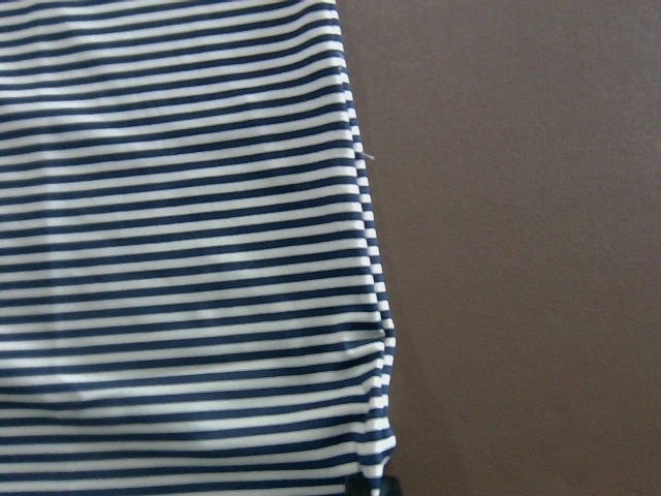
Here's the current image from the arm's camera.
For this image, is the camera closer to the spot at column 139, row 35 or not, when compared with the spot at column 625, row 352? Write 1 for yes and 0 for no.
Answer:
0
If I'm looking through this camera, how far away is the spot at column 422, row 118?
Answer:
17.5 cm
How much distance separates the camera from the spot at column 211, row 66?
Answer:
18.3 cm
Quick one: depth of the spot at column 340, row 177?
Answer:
17.2 cm
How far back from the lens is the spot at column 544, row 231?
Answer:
16.7 cm
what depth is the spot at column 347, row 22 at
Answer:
18.1 cm
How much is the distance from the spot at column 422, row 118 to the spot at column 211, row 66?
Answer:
8.3 cm
